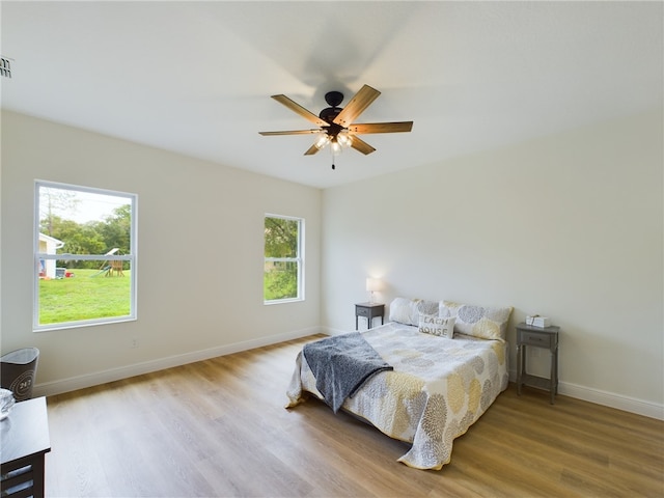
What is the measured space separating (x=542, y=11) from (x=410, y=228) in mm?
2993

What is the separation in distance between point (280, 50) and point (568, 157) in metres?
3.11

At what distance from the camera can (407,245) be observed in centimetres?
450

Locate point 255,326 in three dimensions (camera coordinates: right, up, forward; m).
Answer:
(-1.22, -1.24, 4.76)

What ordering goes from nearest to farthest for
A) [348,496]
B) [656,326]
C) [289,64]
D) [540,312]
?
[348,496] → [289,64] → [656,326] → [540,312]

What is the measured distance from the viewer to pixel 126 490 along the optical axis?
1821 mm

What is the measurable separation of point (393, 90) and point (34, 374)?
4.00 metres

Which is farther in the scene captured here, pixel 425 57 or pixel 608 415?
pixel 608 415

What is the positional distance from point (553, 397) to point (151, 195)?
4.99 meters

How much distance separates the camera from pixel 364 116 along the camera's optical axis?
2863 mm

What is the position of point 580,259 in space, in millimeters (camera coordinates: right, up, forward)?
(2579, -113, 3086)

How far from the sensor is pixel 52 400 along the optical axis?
2885 mm

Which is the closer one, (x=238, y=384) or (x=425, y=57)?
(x=425, y=57)

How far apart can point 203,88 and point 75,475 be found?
114 inches

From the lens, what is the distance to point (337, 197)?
18.1ft

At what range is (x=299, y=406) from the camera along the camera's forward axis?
2.89 m

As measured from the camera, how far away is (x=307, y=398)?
3.02 metres

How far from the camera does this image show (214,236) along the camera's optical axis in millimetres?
4293

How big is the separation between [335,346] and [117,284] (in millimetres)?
2699

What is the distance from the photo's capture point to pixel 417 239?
438cm

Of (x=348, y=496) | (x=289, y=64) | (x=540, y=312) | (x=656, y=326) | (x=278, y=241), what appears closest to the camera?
(x=348, y=496)

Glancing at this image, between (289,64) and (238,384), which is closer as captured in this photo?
(289,64)

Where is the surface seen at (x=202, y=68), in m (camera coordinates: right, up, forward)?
(-0.94, 1.31, 2.17)
